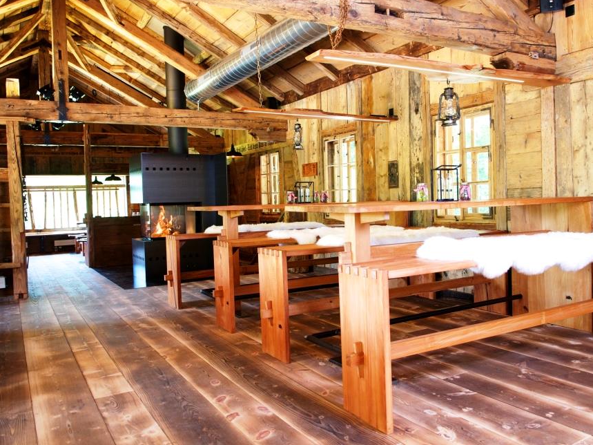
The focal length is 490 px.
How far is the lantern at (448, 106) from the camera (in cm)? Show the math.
Endpoints: (448, 80), (447, 126)
Actual size ≈ 33.5 cm
Size in pixels = √((448 - 447)² + (126 - 80)²) = 46 px
Depth = focal length × actual size / size in pixels = 490 × 33.5 / 46 = 356.8 cm
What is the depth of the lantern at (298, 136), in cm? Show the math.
Endpoints: (296, 122), (298, 150)
Actual size ≈ 31.3 cm
Size in pixels = √((298 - 296)² + (150 - 122)²) = 28 px
Depth = focal length × actual size / size in pixels = 490 × 31.3 / 28 = 547.8 cm
